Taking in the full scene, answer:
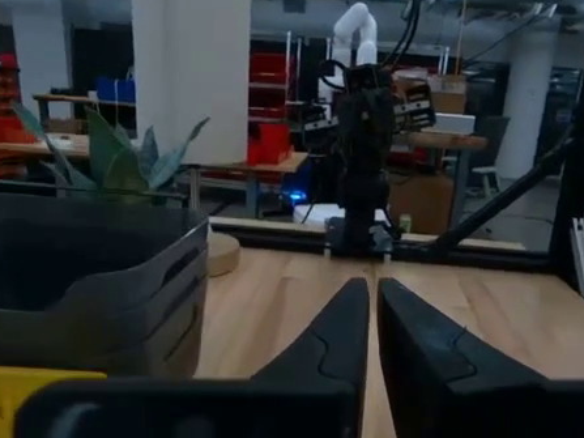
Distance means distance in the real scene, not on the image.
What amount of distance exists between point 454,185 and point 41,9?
432.3 cm

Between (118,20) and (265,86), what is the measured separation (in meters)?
1.787

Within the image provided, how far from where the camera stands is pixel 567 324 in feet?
1.794

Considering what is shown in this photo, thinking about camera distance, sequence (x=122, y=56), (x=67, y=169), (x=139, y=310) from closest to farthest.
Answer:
(x=139, y=310)
(x=67, y=169)
(x=122, y=56)

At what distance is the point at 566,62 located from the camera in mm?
4029

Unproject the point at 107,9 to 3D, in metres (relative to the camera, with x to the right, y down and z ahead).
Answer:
(-1.784, -2.044, 4.374)

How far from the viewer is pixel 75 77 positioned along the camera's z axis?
448.1 cm

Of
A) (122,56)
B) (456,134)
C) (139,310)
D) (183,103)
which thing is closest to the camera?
(139,310)

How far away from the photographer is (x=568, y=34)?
399.2cm

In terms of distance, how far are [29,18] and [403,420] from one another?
5.401 meters

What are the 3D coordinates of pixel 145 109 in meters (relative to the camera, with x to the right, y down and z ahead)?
(-0.193, -0.146, 0.591)

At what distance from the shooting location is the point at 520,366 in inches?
2.30

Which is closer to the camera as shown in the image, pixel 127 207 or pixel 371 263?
pixel 127 207

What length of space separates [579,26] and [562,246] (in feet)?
14.620

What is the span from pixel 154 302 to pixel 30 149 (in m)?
2.713

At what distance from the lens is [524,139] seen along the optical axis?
4.163 metres

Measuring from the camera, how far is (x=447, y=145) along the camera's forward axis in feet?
6.650

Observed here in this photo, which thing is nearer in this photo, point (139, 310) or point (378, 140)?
point (139, 310)

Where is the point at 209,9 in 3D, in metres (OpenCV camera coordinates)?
(-0.106, -0.275, 0.574)

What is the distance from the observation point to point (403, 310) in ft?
0.272

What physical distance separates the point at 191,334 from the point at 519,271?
25.31 inches

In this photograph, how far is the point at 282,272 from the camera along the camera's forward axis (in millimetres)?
691

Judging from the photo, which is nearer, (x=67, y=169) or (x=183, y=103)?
(x=67, y=169)
